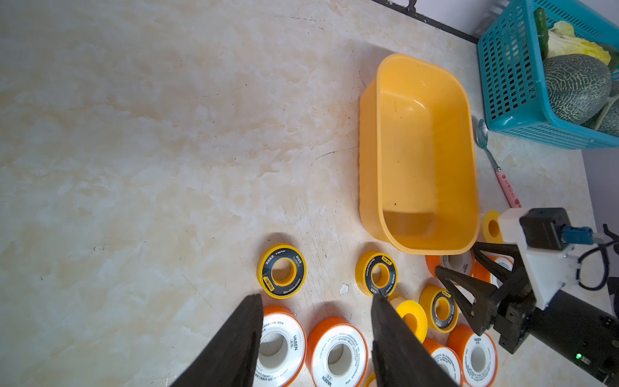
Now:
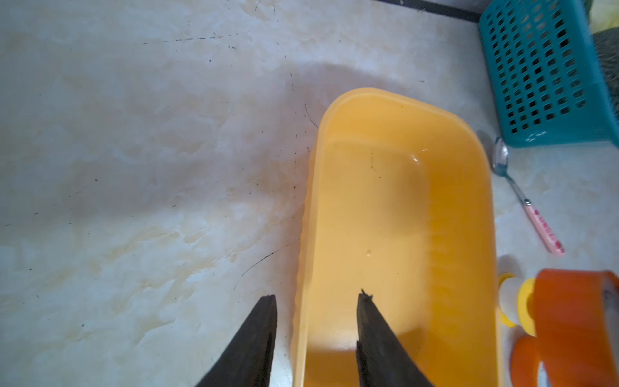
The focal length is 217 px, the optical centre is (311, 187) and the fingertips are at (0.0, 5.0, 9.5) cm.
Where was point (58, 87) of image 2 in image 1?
[230, 30]
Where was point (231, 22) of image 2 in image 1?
[321, 13]
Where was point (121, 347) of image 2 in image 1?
[252, 176]
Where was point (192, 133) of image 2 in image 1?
[296, 72]
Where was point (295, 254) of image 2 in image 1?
[348, 156]
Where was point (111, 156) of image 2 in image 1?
[254, 74]
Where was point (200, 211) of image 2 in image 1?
[296, 116]
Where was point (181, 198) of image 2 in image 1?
[287, 106]
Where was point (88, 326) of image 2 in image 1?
[237, 160]
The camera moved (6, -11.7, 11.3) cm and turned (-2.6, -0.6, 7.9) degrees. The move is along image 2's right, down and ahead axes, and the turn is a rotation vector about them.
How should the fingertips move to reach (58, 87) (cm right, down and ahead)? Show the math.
In image 1: (230, 30)
Lens distortion: small
Corrected for the turn = (230, 30) rotated by (2.6, 0.6, -7.9) degrees = (208, 28)
Shift in x = 208 - 58 = 150 px
Pixels from centre = 208 - 311 = -103 px
Depth = (focal length * move right - pixels from centre * move ahead) / shift = (217 * 6 - (-103) * 11.3) / 150 = (1302 - (-1163.9)) / 150 = 2465.9 / 150 = 16.4 cm
Right of the camera ~ -19.2 cm
Down from the camera ~ -7.1 cm
From the fingertips = (right, down, depth) - fingertips = (-19.2, -7.1, 16.4) - (0.0, 5.0, 9.5) = (-19.2, -12.1, 6.9) cm
Between the fingers? no
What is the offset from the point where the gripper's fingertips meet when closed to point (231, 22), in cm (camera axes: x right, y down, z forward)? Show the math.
In image 1: (321, 13)
Lens distortion: small
Corrected for the turn = (321, 13) rotated by (2.6, 0.6, -7.9) degrees = (298, -4)
Shift in x = 298 - 231 = 67 px
Pixels from centre = 298 - 311 = -13 px
Depth = (focal length * move right - pixels from centre * move ahead) / shift = (217 * 6 - (-13) * 11.3) / 67 = (1302 - (-146.9)) / 67 = 1448.9 / 67 = 21.6 cm
Right of the camera ~ -8.0 cm
Down from the camera ~ -15.4 cm
From the fingertips = (right, down, depth) - fingertips = (-8.0, -15.4, 21.6) - (0.0, 5.0, 9.5) = (-8.0, -20.4, 12.1) cm
Between the fingers? no
